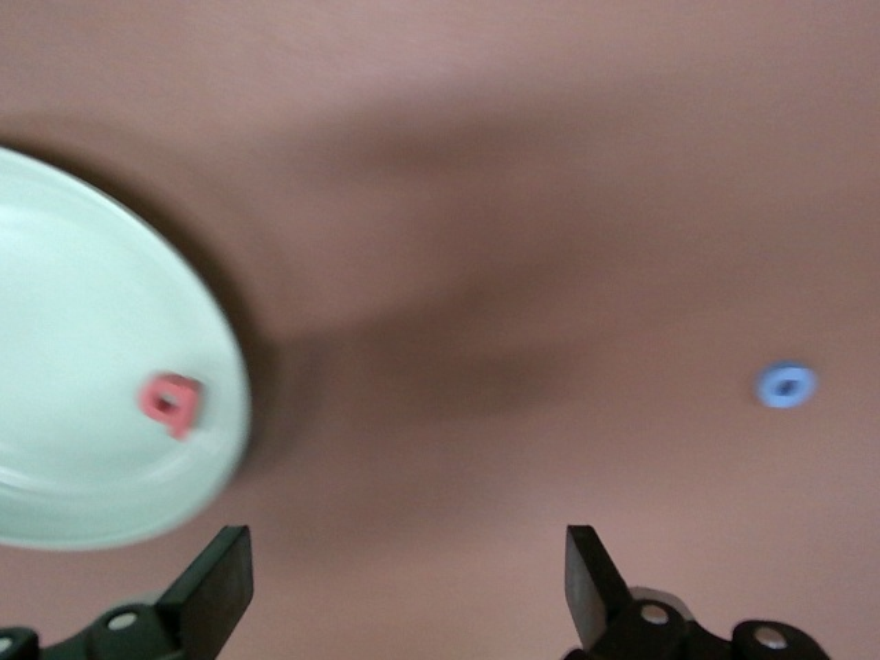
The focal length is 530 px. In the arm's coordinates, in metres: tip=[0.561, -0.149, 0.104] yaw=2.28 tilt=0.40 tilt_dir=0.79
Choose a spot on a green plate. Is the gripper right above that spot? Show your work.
Green plate: at (112, 457)
Going straight down, the gripper lands at: (413, 358)
Gap right in the picture ≈ -0.156 m
Gap up in the picture ≈ -0.045 m
Picture right, in the arm's axes = (cos(yaw), sin(yaw)) = (cos(2.28), sin(2.28)) = (-0.651, 0.759)
Picture up, in the arm's axes = (-sin(yaw), cos(yaw)) = (-0.759, -0.651)
Move = gap right × picture right + gap up × picture up = -0.156 × (-0.651, 0.759) + (-0.045) × (-0.759, -0.651) = (0.136, -0.089) m
Goal = tip + move = (0.561, -0.149) + (0.136, -0.089) = (0.697, -0.238) m
Distance to move = √(0.136² + (-0.089)²) = 0.163 m
Lined up (within 0.02 m)? 0.163 ≥ 0.02, so no
